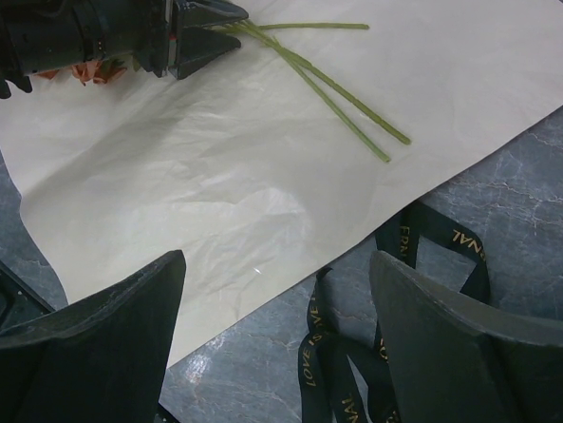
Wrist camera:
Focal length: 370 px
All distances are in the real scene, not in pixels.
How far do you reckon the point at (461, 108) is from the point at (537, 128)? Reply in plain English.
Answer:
Roughly 0.065 m.
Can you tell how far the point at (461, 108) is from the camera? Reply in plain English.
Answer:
Around 0.335 m.
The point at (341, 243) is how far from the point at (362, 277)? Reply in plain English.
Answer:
That's roughly 0.035 m.
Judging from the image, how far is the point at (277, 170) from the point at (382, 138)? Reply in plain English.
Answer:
It comes to 0.104 m.
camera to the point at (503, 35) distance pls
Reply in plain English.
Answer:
That's 0.336 m.
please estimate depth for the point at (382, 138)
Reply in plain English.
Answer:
I'd estimate 0.349 m.
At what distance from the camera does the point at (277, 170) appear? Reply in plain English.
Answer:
Close to 0.365 m.
